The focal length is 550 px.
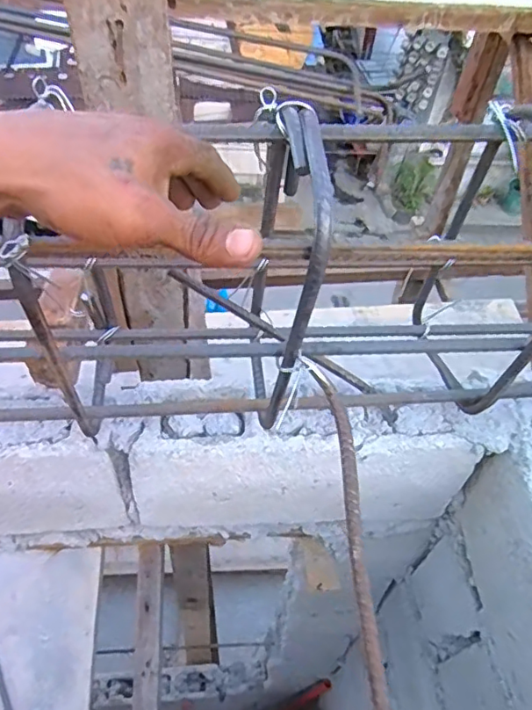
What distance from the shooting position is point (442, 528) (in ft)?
2.59

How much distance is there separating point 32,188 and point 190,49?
1.01 meters

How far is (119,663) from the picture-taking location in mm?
1879

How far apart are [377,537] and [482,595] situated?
15.6 cm

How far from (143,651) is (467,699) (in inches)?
28.72

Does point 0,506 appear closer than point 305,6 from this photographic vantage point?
Yes

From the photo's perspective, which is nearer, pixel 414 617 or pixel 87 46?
pixel 87 46

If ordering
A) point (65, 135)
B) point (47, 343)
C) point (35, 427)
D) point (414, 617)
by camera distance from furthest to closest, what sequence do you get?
point (414, 617), point (35, 427), point (47, 343), point (65, 135)

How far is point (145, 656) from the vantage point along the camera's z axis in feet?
3.93

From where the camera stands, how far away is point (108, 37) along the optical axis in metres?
0.59

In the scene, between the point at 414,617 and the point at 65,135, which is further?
the point at 414,617

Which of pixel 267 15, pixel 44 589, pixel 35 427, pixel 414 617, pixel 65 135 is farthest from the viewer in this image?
pixel 44 589

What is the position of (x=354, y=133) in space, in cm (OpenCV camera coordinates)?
(6.0, -15.1, 37.8)

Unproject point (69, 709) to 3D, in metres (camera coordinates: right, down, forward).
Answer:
(-0.391, 0.706, 1.104)

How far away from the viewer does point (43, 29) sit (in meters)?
1.14

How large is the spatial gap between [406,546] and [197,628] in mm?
1564

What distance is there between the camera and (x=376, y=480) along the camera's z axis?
645mm

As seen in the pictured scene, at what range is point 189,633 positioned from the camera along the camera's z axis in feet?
6.93

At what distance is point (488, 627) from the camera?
676 millimetres

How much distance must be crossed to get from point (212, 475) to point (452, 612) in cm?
42.4

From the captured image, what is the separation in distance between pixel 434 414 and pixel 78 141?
49.8 centimetres

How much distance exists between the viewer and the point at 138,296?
0.89 m

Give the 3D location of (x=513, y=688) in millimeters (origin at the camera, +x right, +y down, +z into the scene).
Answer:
(277, 373, 620)
